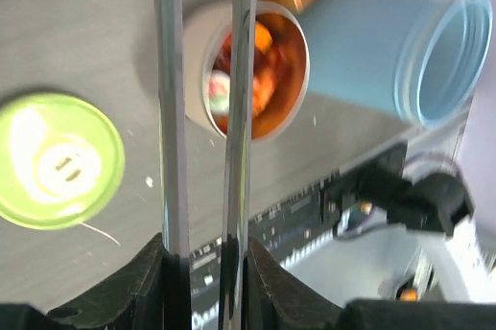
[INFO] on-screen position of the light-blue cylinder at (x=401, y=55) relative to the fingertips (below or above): Above
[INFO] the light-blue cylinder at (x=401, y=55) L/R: Right
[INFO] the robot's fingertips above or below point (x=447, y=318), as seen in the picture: Above
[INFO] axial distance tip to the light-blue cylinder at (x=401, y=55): 7.8 in
